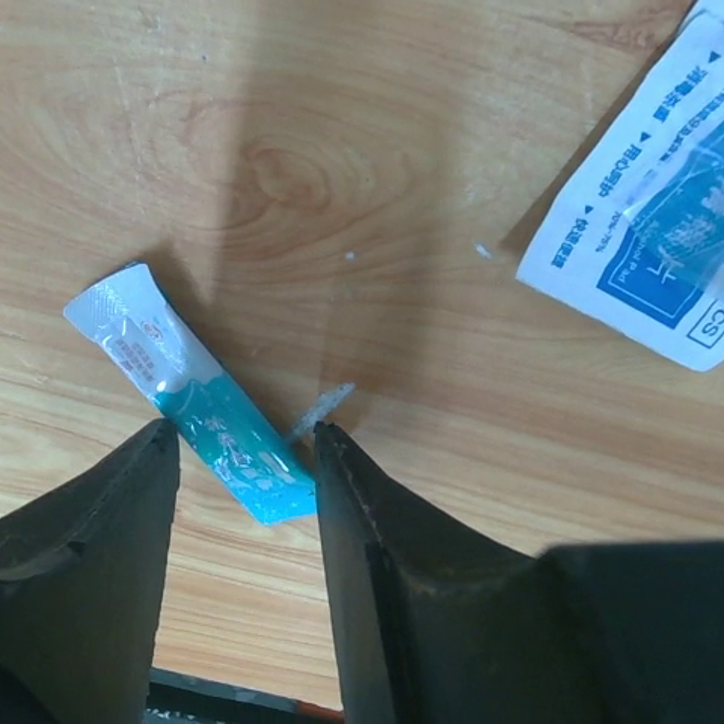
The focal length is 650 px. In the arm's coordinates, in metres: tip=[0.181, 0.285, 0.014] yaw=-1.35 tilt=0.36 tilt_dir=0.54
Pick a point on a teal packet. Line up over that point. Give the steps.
Teal packet: at (122, 315)
Spot straight below the gripper: (248, 436)
Gap right in the picture ~ -0.024 m
Gap up in the picture ~ 0.032 m
Picture right, in the arm's axes = (cos(yaw), sin(yaw)) = (cos(-1.35), sin(-1.35)) = (0.219, -0.976)
Picture up, in the arm's axes = (-sin(yaw), cos(yaw)) = (0.976, 0.219)
Move = gap right * picture right + gap up * picture up = -0.024 * (0.219, -0.976) + 0.032 * (0.976, 0.219) = (0.026, 0.030) m
Goal = tip + move = (0.181, 0.285) + (0.026, 0.030) = (0.207, 0.315) m
Length of the move = sqrt(0.026**2 + 0.030**2) = 0.040 m
Lined up already (within 0.02 m)? 0.040 >= 0.02, so no
